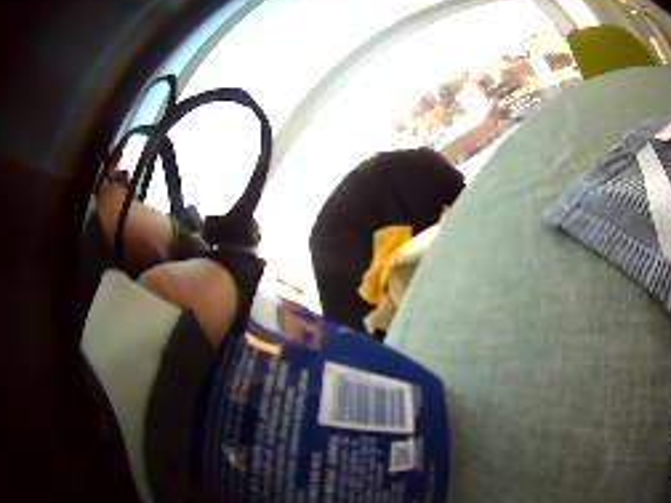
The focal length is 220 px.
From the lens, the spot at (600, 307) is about 30 mm away.
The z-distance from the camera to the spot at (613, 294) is 26 mm.
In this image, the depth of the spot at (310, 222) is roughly 1613 mm.
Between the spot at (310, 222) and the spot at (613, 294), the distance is 1625 mm.
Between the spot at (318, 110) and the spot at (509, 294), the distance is 1713 mm.
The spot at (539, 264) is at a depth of 66 mm.
